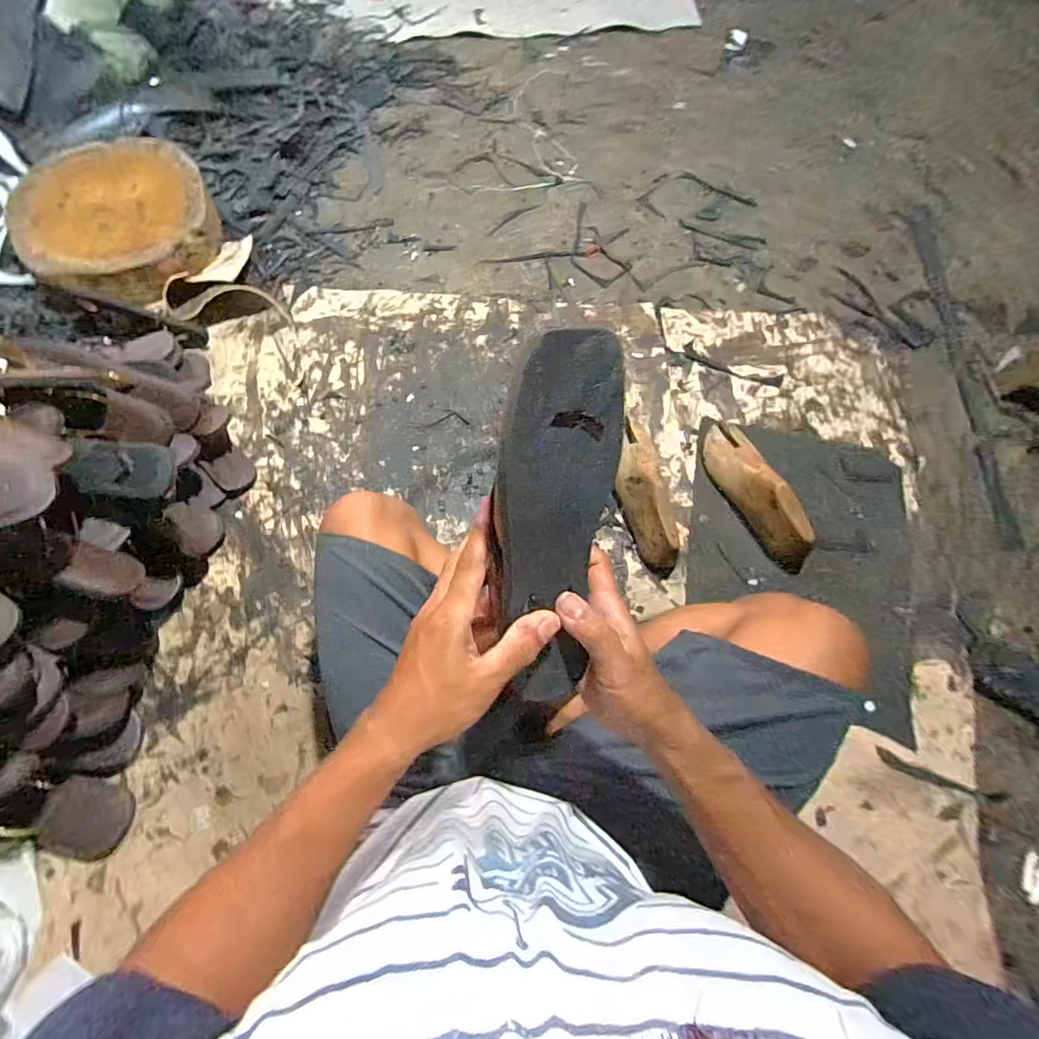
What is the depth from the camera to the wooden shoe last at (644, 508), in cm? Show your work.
Edges: (625, 417), (670, 573)
True size across the line of sight ≈ 25.1 cm
Size in the image = √((670 − 625)² + (573 − 417)²) = 162 px
Focal length ≈ 500 px
Depth = focal length × true size ÷ size in the image = 500 × 25.1 ÷ 162 = 77.5 cm
